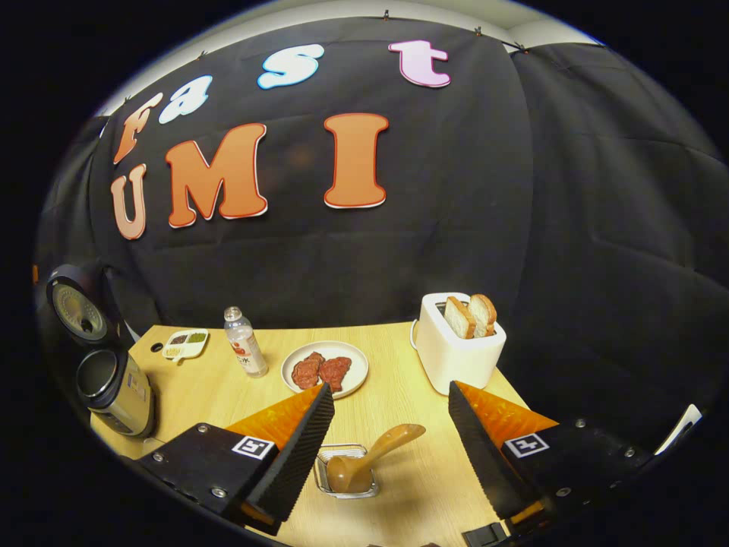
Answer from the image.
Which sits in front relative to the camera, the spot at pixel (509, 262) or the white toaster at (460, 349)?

the white toaster at (460, 349)

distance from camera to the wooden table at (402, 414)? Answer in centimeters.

38.7 cm

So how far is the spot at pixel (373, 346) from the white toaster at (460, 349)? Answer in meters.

0.302 m

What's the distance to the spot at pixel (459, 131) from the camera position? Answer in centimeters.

54.0 cm

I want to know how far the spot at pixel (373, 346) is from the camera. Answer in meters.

0.620 m

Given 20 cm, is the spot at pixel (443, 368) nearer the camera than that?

no

